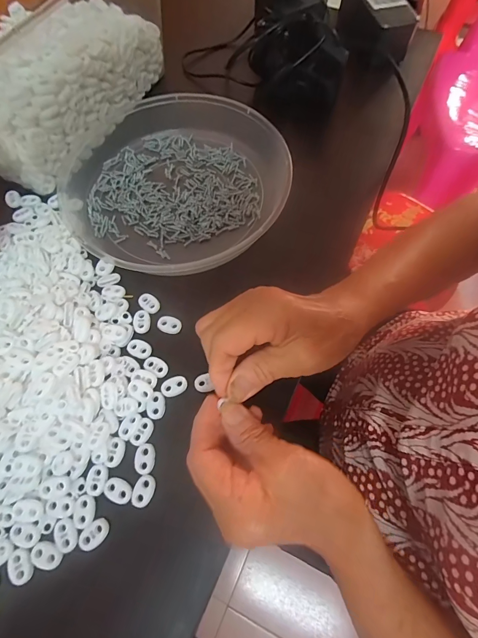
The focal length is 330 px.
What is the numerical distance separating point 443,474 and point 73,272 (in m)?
0.353

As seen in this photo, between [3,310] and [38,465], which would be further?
[3,310]

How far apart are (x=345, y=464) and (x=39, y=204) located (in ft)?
1.405

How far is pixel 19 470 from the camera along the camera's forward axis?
25.1 cm

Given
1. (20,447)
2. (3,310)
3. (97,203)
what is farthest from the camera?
(97,203)

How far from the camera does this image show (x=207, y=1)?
0.534 meters

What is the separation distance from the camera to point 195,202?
359 millimetres

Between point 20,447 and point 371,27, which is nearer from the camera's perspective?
point 20,447

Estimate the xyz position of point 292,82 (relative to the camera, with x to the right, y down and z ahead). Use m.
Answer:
(0.065, -0.285, 0.398)

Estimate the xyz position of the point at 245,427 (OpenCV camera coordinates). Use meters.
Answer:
(0.004, 0.071, 0.217)

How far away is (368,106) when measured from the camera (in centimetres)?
45.0

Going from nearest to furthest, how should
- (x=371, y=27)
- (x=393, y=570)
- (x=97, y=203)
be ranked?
(x=393, y=570) < (x=97, y=203) < (x=371, y=27)

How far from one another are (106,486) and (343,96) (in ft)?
1.893

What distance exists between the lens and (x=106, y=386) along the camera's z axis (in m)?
0.275

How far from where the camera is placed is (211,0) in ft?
1.750

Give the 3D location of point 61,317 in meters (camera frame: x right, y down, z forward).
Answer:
(-0.158, -0.002, 0.294)

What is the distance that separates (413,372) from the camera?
1.024 ft

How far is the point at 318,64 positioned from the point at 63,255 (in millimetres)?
351

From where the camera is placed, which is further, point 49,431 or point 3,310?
point 3,310

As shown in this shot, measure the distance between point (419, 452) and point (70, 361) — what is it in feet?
0.945

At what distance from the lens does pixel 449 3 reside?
1584 millimetres

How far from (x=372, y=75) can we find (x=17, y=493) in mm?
630

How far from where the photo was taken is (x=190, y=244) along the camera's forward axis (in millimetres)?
347
